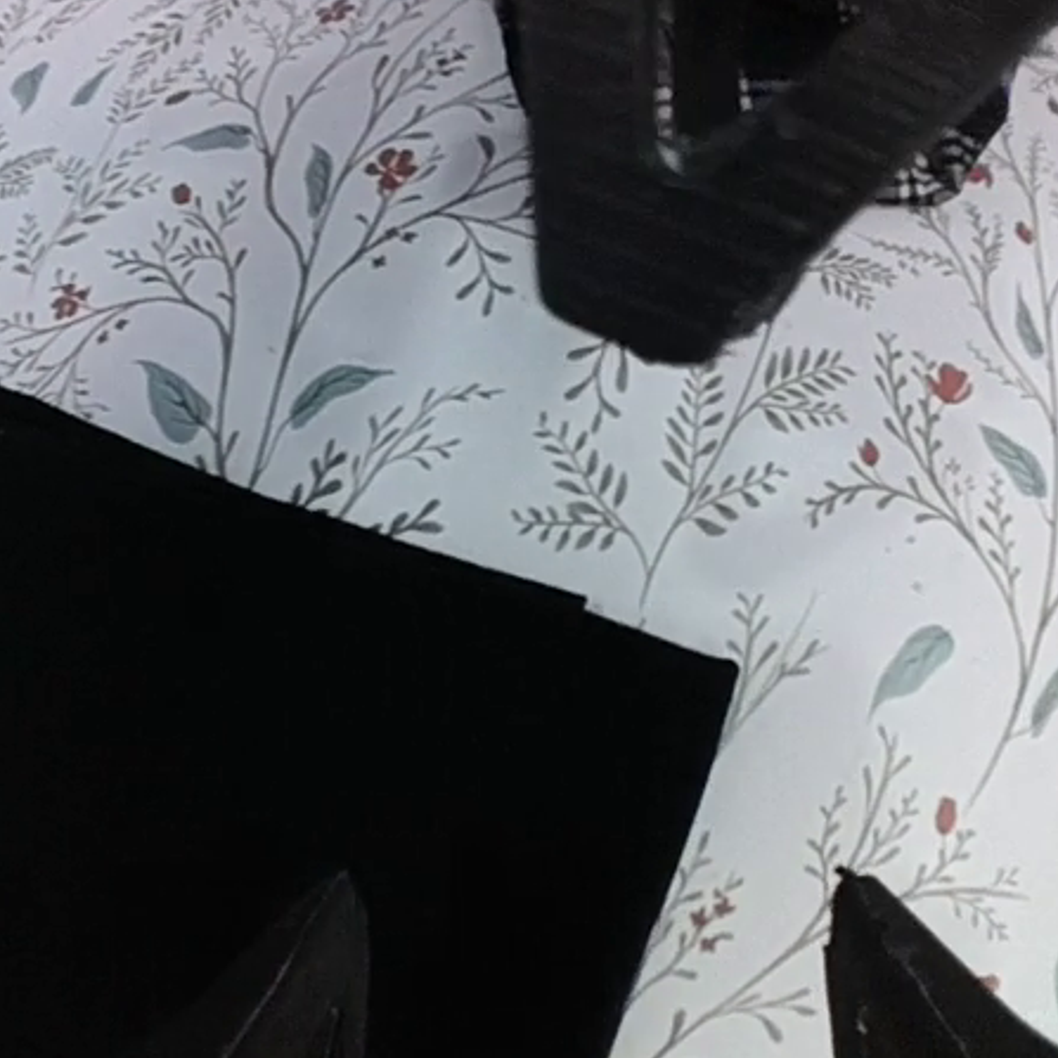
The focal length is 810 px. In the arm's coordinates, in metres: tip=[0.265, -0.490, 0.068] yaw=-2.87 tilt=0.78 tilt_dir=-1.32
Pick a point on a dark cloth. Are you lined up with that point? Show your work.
Dark cloth: pixel (152, 697)
Where the gripper would land if lowered straight down: (593, 866)
Offset right in the image ~ -0.098 m
Offset up in the image ~ 0.031 m
Image right, in the arm's axes = (cos(yaw), sin(yaw)) = (cos(-2.87), sin(-2.87)) = (-0.963, -0.268)
Image up, in the arm's axes = (-sin(yaw), cos(yaw)) = (0.268, -0.963)
Move = offset right * image right + offset up * image up = -0.098 * (-0.963, -0.268) + 0.031 * (0.268, -0.963) = (0.103, -0.004) m
New position = tip + move = (0.265, -0.490) + (0.103, -0.004) = (0.368, -0.494) m
Length of the move = sqrt(0.103**2 + (-0.004)**2) = 0.103 m
Lined up (within 0.02 m)? 0.103 >= 0.02, so no
